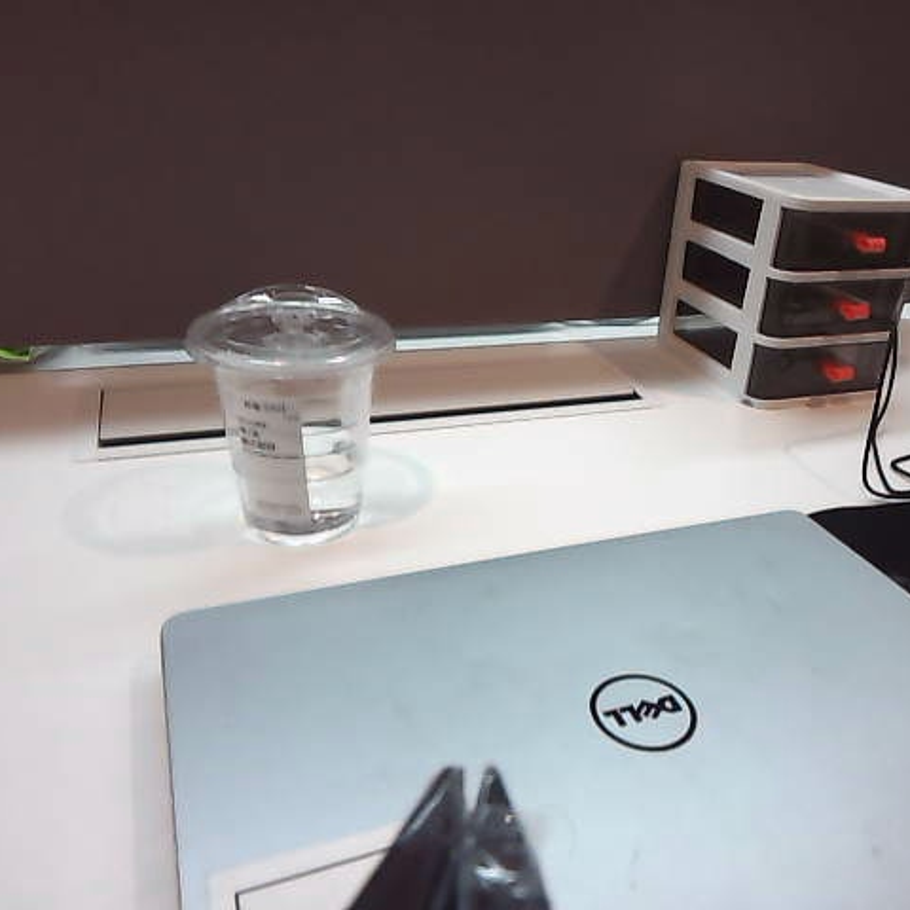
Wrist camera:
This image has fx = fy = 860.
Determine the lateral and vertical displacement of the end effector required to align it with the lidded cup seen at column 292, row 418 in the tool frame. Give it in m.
0.115 meters left, then 0.099 meters down
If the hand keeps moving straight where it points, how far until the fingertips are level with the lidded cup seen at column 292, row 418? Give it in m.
around 0.294 meters
